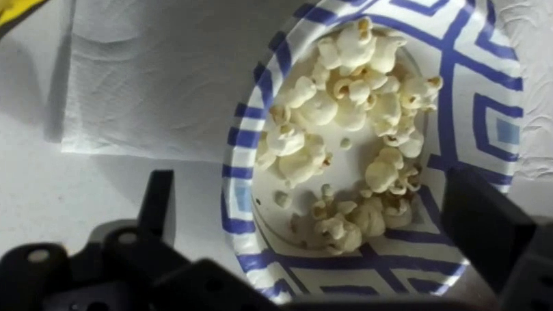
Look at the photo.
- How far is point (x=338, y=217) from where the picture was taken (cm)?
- 22.4 centimetres.
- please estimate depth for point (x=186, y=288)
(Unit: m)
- 0.091 metres.
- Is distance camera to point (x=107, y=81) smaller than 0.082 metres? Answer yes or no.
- No.
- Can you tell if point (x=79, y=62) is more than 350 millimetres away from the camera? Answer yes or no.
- No.
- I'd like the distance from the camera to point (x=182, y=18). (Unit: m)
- 0.169 metres.
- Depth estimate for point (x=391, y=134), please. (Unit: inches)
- 8.7 inches.
